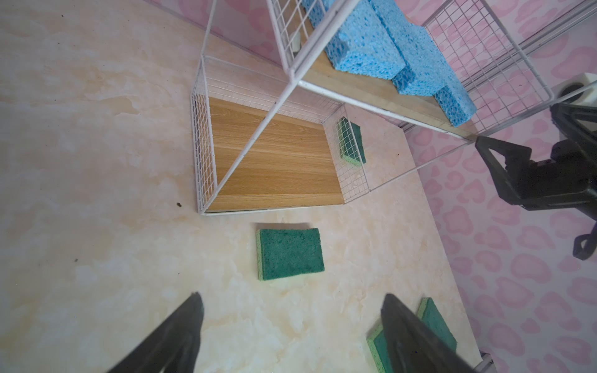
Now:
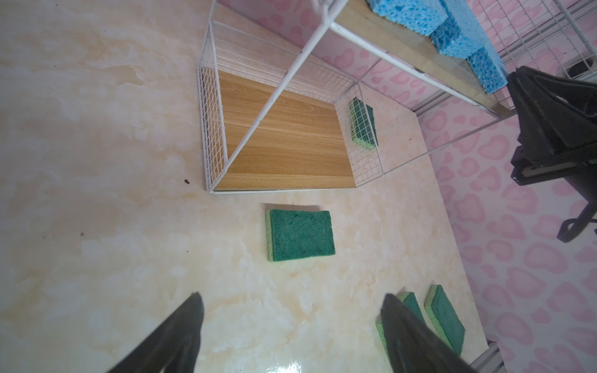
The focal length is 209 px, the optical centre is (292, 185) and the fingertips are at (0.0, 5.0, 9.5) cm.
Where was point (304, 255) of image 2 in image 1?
[294, 272]
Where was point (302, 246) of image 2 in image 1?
[291, 263]
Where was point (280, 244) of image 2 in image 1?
[270, 262]
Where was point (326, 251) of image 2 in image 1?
[315, 268]
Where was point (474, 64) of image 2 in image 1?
[441, 101]
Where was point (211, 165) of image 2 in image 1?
[202, 188]
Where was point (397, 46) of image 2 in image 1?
[360, 93]
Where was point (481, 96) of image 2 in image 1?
[448, 127]
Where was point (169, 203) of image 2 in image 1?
[161, 226]
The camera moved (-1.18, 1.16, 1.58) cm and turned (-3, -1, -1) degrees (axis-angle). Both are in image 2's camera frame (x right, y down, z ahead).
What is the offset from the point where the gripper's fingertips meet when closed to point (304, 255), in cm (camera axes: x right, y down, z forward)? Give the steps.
Same point in image 1: (294, 272)
Lens distortion: small
Without the rotation = (294, 272) rotated by (3, 1, 1) degrees = (296, 259)
Parallax in x = 296 - 304 = -8 px, too small to triangulate
Depth by eye: about 31.3 cm
Right of the camera: about 1.8 cm
Down from the camera: about 9.8 cm
Offset = (right, down, depth) - fingertips = (1.8, 9.8, 31.3) - (0.0, 5.0, 9.5) = (1.8, 4.8, 21.8) cm
Would closing now pinch that exact spot? no
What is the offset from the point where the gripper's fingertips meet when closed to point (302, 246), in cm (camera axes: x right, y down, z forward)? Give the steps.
Same point in image 1: (291, 263)
Lens distortion: small
Without the rotation = (291, 263) rotated by (3, 1, 1) degrees = (293, 251)
Parallax in x = 293 - 302 = -9 px, too small to triangulate
Depth by eye: about 31.5 cm
Right of the camera: about 1.5 cm
Down from the camera: about 8.6 cm
Offset = (right, down, depth) - fingertips = (1.5, 8.6, 31.5) - (0.0, 5.0, 9.5) = (1.5, 3.6, 22.0) cm
Would closing now pinch that exact spot? no
